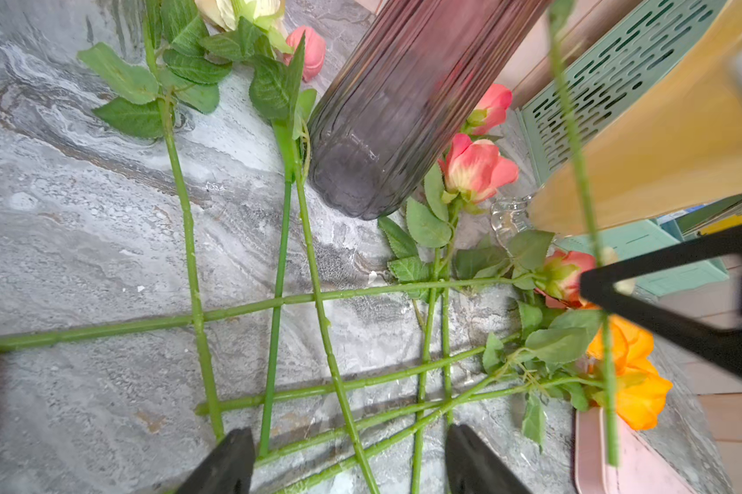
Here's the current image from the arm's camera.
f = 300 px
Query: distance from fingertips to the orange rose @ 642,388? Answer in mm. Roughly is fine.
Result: 344
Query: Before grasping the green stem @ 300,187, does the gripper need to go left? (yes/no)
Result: Yes.
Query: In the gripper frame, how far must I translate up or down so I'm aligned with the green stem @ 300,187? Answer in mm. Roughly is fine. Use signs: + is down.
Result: -44
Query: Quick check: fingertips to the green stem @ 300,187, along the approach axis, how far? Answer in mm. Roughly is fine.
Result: 139
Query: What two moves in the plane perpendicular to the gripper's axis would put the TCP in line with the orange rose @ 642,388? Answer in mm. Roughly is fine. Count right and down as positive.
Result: (283, 136)
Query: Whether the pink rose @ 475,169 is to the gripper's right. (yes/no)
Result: Yes.
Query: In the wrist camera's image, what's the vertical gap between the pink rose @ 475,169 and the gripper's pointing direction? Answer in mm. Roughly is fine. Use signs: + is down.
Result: -41
